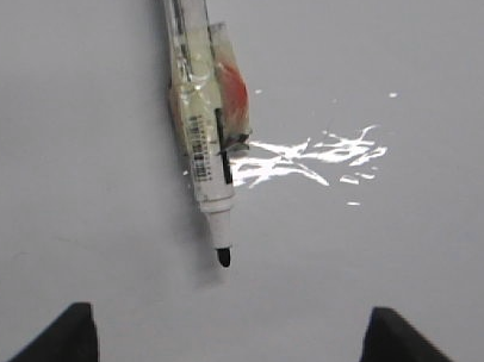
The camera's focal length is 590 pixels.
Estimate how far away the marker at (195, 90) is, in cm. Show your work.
True size ≈ 1.8 cm
Opposite edges: (171, 94), (219, 88)
Size in the image = √((219 - 171)² + (94 - 88)²) = 48 px
Depth = focal length · true size / size in the image = 590 · 1.8 / 48 = 22.1 cm
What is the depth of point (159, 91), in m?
0.227
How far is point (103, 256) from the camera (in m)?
0.229
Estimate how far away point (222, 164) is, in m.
0.211
